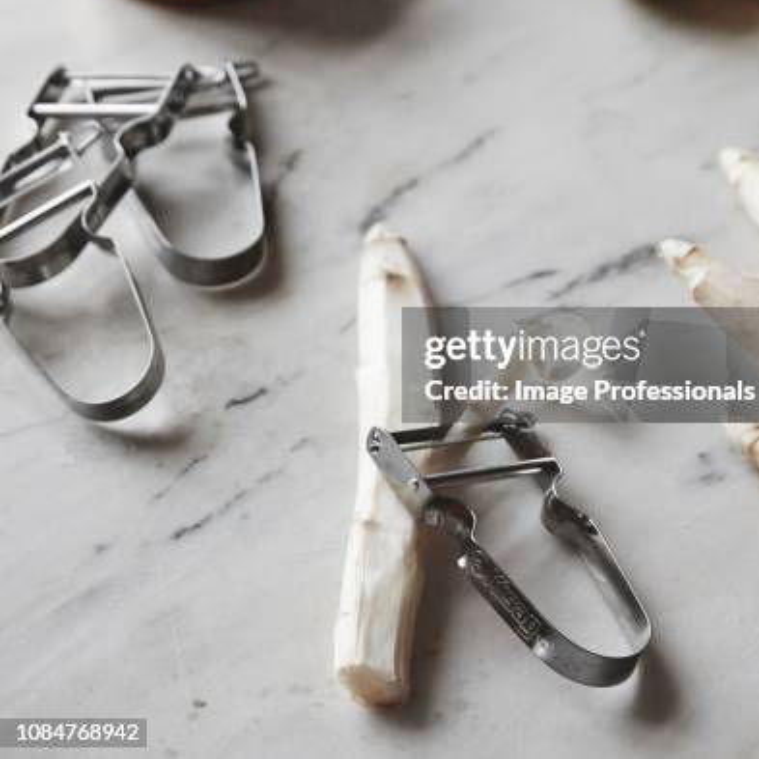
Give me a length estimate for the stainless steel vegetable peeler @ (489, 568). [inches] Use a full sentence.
Measured end to end, the stainless steel vegetable peeler @ (489, 568) is approximately 4.5 in.
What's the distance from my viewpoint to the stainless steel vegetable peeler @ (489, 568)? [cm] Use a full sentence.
Measured from the camera, the stainless steel vegetable peeler @ (489, 568) is 74.5 cm away.
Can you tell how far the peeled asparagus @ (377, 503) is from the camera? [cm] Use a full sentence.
The depth of the peeled asparagus @ (377, 503) is 76.4 cm.
